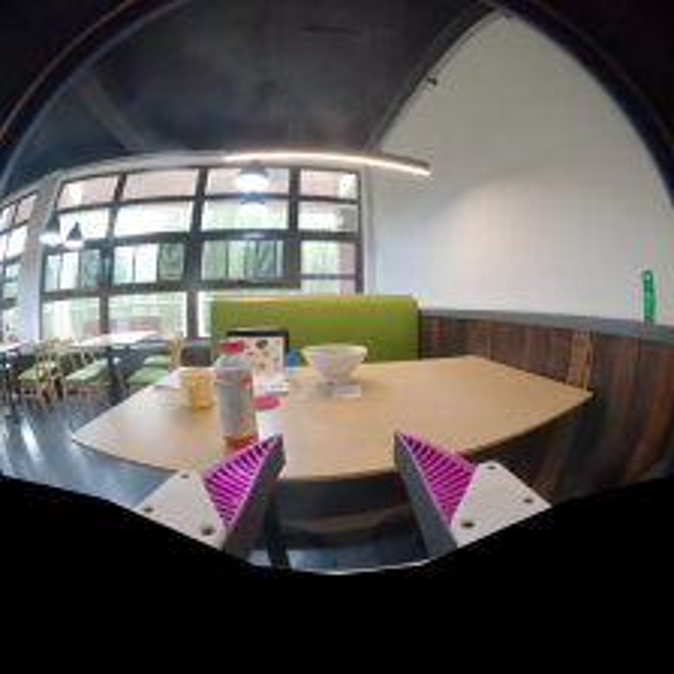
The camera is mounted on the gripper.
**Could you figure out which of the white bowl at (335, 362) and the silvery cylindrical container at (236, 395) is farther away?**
white bowl

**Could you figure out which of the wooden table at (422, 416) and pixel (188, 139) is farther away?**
pixel (188, 139)

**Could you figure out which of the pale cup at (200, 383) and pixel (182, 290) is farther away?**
pixel (182, 290)

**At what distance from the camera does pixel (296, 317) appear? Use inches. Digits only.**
58.7

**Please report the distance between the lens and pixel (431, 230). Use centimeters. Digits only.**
162.6

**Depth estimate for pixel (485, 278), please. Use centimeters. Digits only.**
116.3

